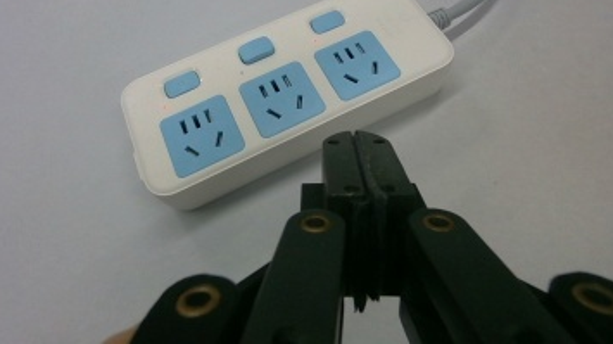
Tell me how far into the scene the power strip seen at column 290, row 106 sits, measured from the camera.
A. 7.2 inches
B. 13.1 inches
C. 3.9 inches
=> A. 7.2 inches
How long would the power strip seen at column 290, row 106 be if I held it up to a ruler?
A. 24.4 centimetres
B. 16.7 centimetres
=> B. 16.7 centimetres
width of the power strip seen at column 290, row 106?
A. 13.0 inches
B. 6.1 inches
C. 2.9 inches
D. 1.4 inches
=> C. 2.9 inches
